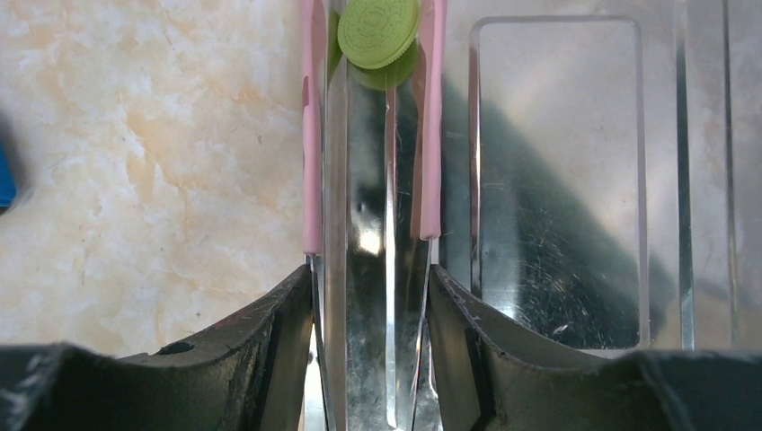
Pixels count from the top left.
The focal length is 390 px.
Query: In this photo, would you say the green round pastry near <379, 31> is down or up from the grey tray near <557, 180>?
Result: up
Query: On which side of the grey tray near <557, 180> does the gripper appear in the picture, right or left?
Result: left
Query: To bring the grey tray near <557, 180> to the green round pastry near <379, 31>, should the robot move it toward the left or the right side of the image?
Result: left
